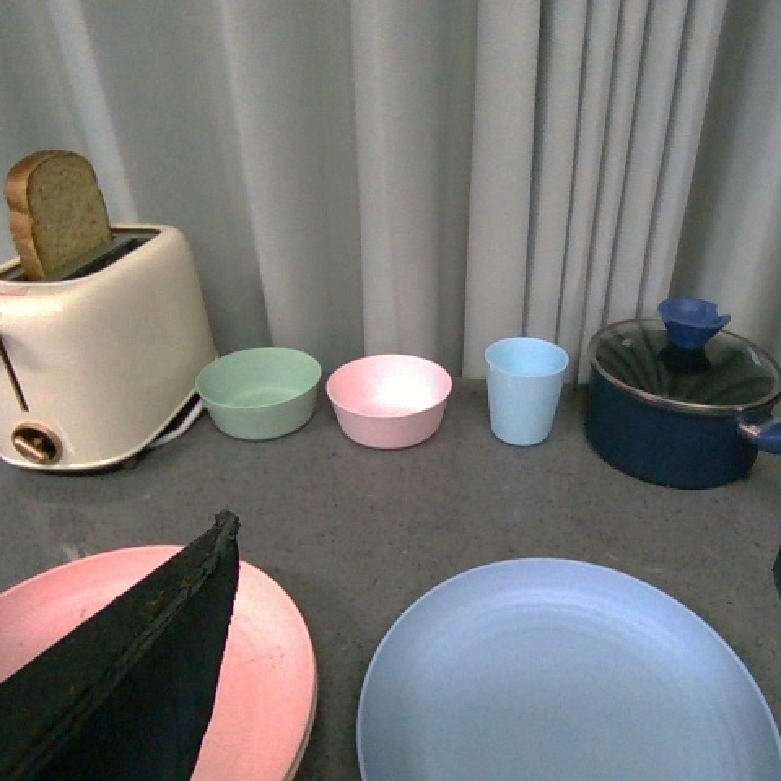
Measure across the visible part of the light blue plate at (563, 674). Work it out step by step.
Actual span ≈ 21.6 cm
Opposite edges: (368, 669), (747, 669)
Apparent span = 747 − 368 = 379 px
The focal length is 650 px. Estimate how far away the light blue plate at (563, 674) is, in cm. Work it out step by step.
Distance = focal length × actual span / apparent span = 650 × 21.6 / 379 = 37.0 cm
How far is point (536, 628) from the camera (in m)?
0.416
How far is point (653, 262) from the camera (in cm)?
63.1
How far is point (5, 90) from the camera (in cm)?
60.3
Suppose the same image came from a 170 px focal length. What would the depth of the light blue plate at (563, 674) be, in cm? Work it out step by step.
Distance = focal length × actual span / apparent span = 170 × 21.6 / 379 = 9.7 cm
